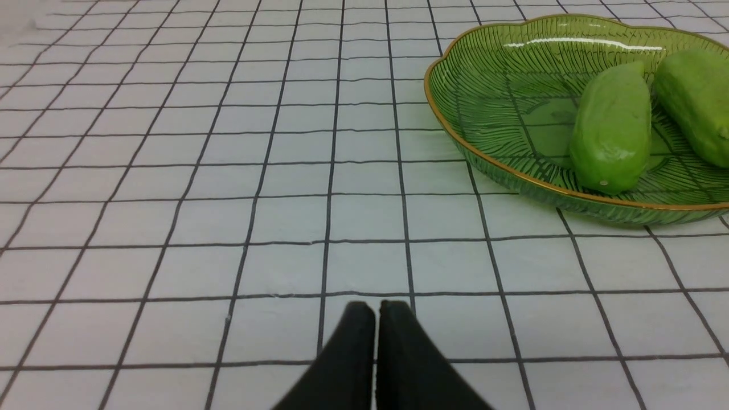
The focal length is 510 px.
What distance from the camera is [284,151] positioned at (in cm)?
37.3

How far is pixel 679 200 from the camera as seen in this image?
323 millimetres

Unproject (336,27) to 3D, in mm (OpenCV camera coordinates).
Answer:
(-32, -190, 532)

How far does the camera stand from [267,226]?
0.316m

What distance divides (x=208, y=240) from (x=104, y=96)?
0.208m

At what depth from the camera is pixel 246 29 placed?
20.77 inches

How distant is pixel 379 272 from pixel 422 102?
0.616 ft

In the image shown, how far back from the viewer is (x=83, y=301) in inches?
10.81

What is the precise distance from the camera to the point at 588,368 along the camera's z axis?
0.244 meters

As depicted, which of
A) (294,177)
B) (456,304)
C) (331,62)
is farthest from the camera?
(331,62)

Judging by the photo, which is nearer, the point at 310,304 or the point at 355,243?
the point at 310,304

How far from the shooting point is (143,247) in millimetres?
303

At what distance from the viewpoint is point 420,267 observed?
29.1cm

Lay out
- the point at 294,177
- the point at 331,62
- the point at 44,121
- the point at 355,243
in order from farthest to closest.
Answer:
the point at 331,62 > the point at 44,121 > the point at 294,177 > the point at 355,243

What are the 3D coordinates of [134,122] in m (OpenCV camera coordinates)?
(-0.181, -0.070, 0.403)

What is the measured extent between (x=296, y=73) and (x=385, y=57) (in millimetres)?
86

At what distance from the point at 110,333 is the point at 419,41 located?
38.3cm

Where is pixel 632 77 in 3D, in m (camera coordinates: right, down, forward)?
(0.181, -0.091, 0.352)

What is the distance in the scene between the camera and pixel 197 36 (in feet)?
1.694

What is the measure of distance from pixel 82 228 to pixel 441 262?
0.217m

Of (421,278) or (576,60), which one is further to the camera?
(576,60)

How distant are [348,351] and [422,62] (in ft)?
1.380

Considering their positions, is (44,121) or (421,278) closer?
(421,278)
